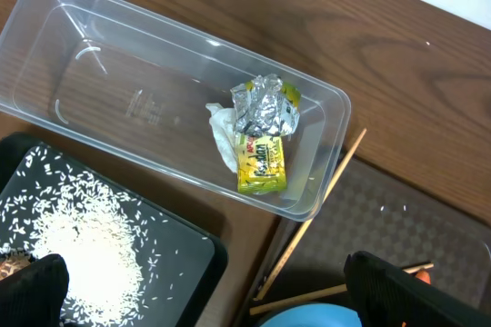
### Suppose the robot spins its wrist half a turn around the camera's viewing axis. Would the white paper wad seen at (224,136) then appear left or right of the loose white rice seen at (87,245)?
left

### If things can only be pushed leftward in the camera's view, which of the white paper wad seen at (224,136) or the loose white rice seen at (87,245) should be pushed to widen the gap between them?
the loose white rice

